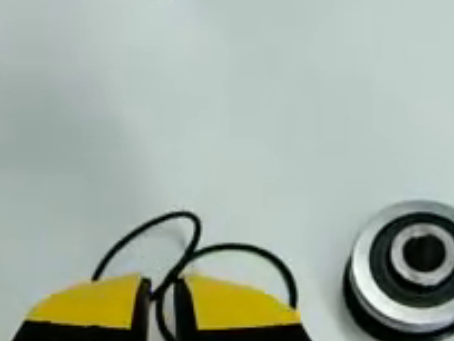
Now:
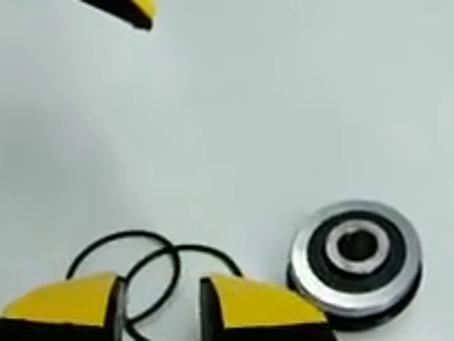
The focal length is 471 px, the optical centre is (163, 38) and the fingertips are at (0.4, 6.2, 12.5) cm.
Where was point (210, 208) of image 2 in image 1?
[253, 201]
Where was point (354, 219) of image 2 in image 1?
[421, 222]
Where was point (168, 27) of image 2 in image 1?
out of view
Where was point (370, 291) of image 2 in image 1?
[436, 304]
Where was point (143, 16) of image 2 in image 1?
out of view
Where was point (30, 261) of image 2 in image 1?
[52, 255]
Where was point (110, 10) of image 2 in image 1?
out of view
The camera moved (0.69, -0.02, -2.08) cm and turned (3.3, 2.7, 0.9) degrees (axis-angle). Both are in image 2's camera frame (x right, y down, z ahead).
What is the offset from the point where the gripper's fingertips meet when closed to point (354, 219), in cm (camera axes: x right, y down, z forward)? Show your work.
In image 1: (421, 222)
Lens distortion: too large to triangulate
Depth: about 13.4 cm
Right of the camera: about 6.1 cm
Down from the camera: about 5.8 cm
Offset = (right, down, depth) - fingertips = (6.1, 5.8, 13.4) - (0.4, 6.2, 12.5) = (5.7, -0.4, 0.9) cm
Is that point where the fingertips would close? no
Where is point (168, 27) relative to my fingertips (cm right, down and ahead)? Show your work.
In image 1: out of view, so can't triangulate
Depth: about 31.2 cm
Right of the camera = (x - centre x) * depth / focal length = (168 - 163) * 31.2 / 471 = 0.3 cm
Down from the camera = (y - centre y) * depth / focal length = (27 - 38) * 31.2 / 471 = -0.7 cm
Offset = (right, down, depth) - fingertips = (0.3, -0.7, 31.2) - (0.4, 6.2, 12.5) = (-0.1, -6.9, 18.7) cm
Is that point where the fingertips would close? no
